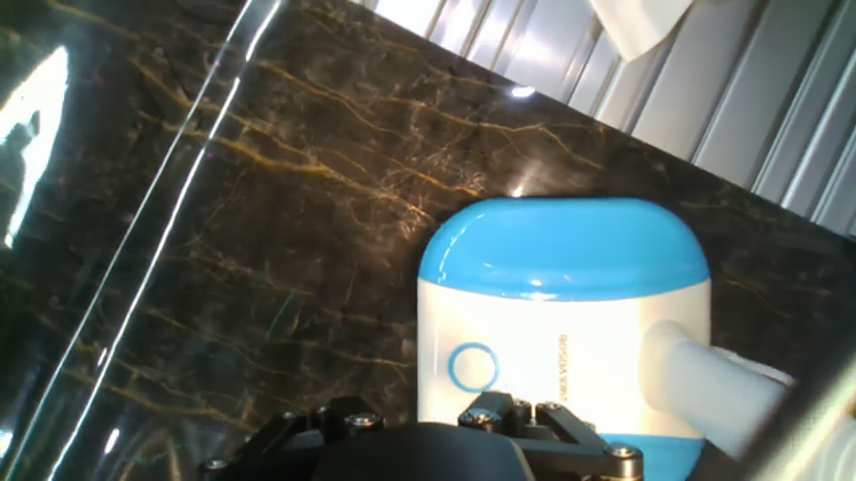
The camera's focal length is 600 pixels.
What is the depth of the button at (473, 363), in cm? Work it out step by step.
True size ≈ 2.6 cm
Opposite edges: (473, 342), (473, 392)
Apparent size = 392 - 342 = 50 px
Distance = focal length · true size / apparent size = 600 · 2.6 / 50 = 31.2 cm
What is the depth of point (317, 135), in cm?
33.2
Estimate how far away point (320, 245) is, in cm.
33.6
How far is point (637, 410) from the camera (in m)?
0.318
